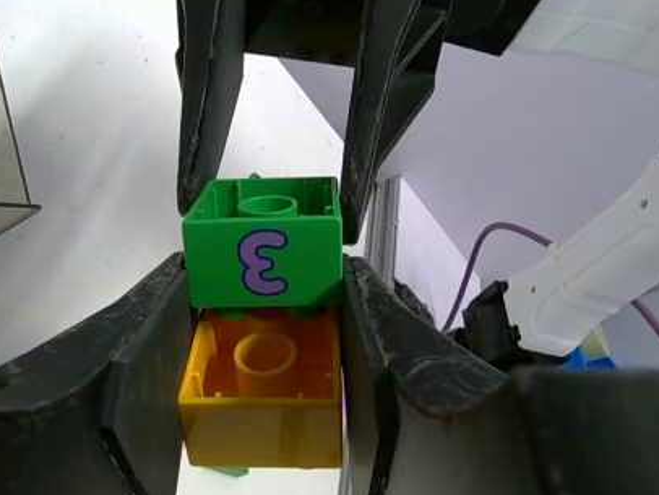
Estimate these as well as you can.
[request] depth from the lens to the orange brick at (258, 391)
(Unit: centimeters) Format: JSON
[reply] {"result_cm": 12.6}
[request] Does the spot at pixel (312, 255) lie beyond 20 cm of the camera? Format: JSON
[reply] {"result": false}
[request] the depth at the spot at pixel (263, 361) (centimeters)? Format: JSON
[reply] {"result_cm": 13.1}
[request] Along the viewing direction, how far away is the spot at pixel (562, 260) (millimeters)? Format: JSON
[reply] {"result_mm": 510}
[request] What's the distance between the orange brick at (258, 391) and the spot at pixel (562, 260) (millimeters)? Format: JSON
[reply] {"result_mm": 431}
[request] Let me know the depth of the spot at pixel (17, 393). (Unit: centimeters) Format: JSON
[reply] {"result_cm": 6.7}
